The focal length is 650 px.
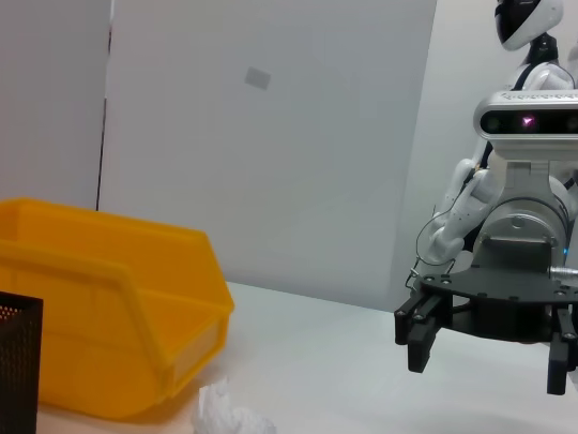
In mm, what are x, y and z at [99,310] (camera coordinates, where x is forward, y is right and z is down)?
(445, -129, 64)

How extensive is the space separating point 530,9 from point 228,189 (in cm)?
140.9

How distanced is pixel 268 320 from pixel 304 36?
0.352 meters

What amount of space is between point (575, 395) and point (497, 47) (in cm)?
198.3

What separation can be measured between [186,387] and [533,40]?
1.740 m

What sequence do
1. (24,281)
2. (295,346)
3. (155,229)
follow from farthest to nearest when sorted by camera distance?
(295,346)
(155,229)
(24,281)

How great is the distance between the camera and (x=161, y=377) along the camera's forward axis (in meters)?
0.443

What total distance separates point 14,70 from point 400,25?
0.441m

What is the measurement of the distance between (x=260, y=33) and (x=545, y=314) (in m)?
0.535

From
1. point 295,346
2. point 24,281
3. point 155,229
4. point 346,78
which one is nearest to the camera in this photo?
point 24,281

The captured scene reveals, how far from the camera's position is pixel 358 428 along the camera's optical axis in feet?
1.693

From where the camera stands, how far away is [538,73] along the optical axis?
1.822 metres

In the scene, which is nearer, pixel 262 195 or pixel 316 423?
pixel 316 423

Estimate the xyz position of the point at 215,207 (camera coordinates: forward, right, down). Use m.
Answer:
(0.860, -0.097, -0.013)

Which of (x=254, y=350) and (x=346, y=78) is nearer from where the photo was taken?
(x=254, y=350)

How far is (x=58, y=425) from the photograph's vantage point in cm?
45.8

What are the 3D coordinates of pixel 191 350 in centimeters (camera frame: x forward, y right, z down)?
(48.1, -7.2, 9.9)

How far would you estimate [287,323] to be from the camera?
0.732 metres

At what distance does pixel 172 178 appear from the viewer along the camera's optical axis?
0.861 meters

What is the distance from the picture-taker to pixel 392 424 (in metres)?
0.528

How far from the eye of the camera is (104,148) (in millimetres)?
864

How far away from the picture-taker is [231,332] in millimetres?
679

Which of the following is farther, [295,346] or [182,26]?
[182,26]
